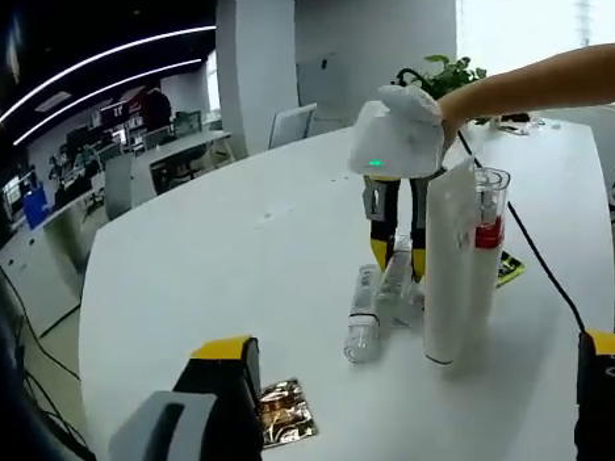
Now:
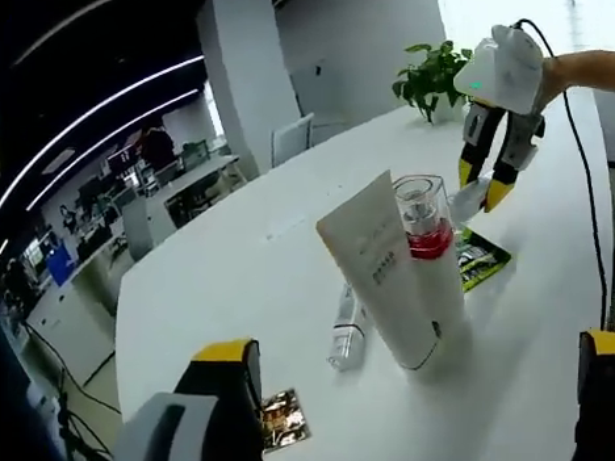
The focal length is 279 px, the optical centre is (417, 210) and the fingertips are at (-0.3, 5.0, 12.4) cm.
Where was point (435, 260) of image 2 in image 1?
[493, 252]
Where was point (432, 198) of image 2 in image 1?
[498, 192]
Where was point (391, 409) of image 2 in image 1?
[413, 406]
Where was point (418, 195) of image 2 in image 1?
[485, 184]
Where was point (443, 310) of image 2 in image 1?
[480, 306]
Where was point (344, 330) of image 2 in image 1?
[361, 319]
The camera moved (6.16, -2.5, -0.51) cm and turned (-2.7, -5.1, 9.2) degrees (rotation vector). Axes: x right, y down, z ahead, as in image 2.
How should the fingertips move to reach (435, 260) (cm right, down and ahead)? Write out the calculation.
Match in image 1: (493, 252)
Lens distortion: small
Without the rotation = (493, 252) rotated by (2.7, 5.1, -9.2) degrees = (525, 225)
Shift in x = 525 - 435 = 90 px
Pixels from centre = 525 - 417 = 108 px
Depth = (focal length × move right - pixels from centre × move ahead) / shift = (279 × 6.16 - 108 × (-0.51)) / 90 = (1718.64 - (-55.08)) / 90 = 1773.72 / 90 = 19.7 cm
Right of the camera = (x - centre x) × depth / focal length = (435 - 417) × 19.7 / 279 = 1.3 cm
Down from the camera = (y - centre y) × depth / focal length = (260 - 210) × 19.7 / 279 = 3.5 cm
Offset = (right, down, depth) - fingertips = (1.3, 3.5, 19.7) - (-0.3, 5.0, 12.4) = (1.6, -1.5, 7.3) cm
Between the fingers? no
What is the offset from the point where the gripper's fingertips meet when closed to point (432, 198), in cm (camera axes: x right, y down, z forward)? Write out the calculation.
Match in image 1: (498, 192)
Lens distortion: small
Without the rotation = (498, 192) rotated by (2.7, 5.1, -9.2) degrees = (521, 163)
Shift in x = 521 - 432 = 89 px
Pixels from centre = 521 - 417 = 104 px
Depth = (focal length × move right - pixels from centre × move ahead) / shift = (279 × 6.16 - 104 × (-0.51)) / 89 = (1718.64 - (-53.04)) / 89 = 1771.68 / 89 = 19.9 cm
Right of the camera = (x - centre x) × depth / focal length = (432 - 417) × 19.9 / 279 = 1.1 cm
Down from the camera = (y - centre y) × depth / focal length = (198 - 210) × 19.9 / 279 = -0.9 cm
Offset = (right, down, depth) - fingertips = (1.1, -0.9, 19.9) - (-0.3, 5.0, 12.4) = (1.4, -5.9, 7.5) cm
Between the fingers? no
